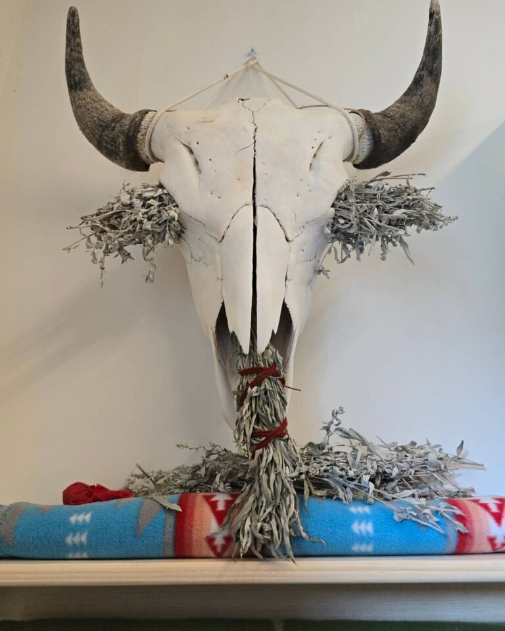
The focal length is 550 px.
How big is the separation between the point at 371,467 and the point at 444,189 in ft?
1.97

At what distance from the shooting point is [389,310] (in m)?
0.97

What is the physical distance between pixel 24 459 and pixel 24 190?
522 mm

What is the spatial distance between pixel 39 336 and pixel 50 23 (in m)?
0.73

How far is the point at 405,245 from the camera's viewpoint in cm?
73

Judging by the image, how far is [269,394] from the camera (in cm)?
65

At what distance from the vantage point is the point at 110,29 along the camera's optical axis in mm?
1187

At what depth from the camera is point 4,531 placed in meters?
0.61

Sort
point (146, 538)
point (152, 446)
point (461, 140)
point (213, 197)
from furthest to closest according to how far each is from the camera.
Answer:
point (461, 140)
point (152, 446)
point (213, 197)
point (146, 538)

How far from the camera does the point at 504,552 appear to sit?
0.62 metres

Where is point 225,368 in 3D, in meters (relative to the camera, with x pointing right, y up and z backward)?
(-0.03, -0.07, -0.71)

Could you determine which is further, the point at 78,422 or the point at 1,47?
the point at 1,47

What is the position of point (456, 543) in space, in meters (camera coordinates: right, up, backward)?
(0.22, -0.25, -0.60)

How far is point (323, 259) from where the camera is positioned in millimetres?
756

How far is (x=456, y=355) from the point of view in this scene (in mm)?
929

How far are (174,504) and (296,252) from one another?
1.11 ft

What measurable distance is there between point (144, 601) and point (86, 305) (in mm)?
504

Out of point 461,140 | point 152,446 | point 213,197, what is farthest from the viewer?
point 461,140

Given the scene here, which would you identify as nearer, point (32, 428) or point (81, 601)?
point (81, 601)

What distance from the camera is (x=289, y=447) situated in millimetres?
628

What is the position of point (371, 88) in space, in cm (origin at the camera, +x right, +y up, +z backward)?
(24, 46, -110)

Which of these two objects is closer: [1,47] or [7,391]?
[7,391]

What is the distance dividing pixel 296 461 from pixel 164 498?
158 millimetres
